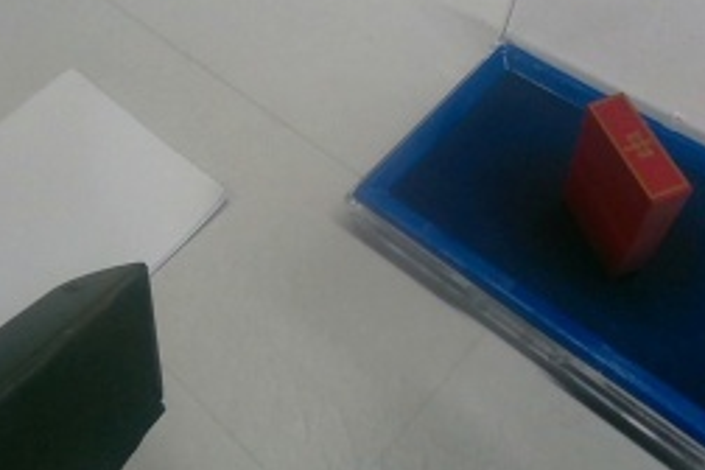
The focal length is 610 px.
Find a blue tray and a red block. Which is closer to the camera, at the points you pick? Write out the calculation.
Blue tray: pixel (656, 334), depth ≈ 16.8 cm
Red block: pixel (628, 183), depth ≈ 14.8 cm
Compare the depths: 14.8 < 16.8
Answer: red block
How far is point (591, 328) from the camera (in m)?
0.170
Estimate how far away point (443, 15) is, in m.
0.255
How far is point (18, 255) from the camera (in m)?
0.217
